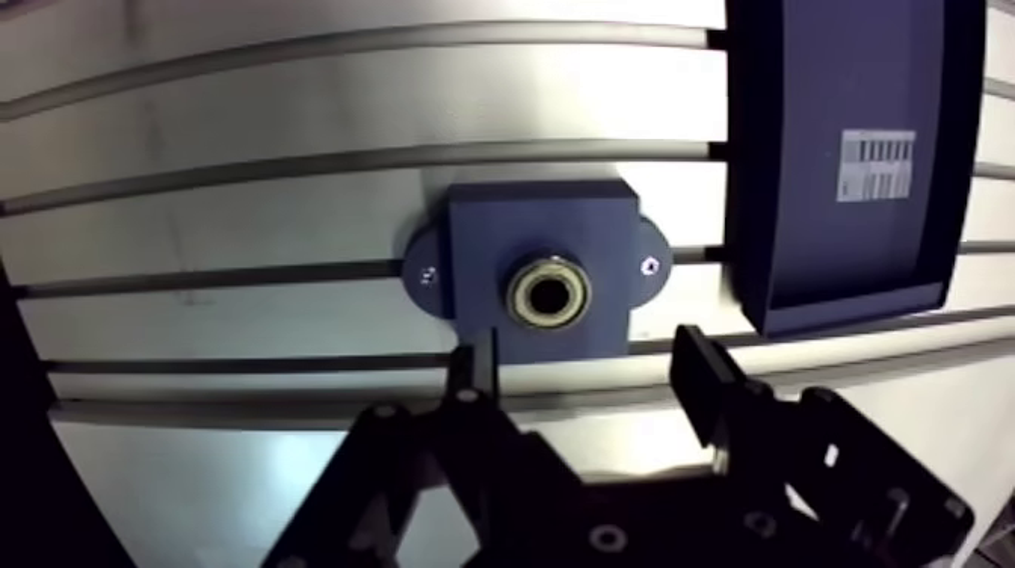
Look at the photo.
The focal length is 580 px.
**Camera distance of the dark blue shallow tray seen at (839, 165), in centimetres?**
around 23.2 cm

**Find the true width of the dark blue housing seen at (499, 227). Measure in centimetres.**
around 7.7 cm

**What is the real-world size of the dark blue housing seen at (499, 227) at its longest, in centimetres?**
around 11.9 cm

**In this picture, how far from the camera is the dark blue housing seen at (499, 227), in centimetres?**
around 22.2 cm

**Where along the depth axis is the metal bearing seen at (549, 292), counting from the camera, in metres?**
around 0.234 m

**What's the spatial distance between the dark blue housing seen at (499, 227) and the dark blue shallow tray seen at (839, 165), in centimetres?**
around 16.5 cm

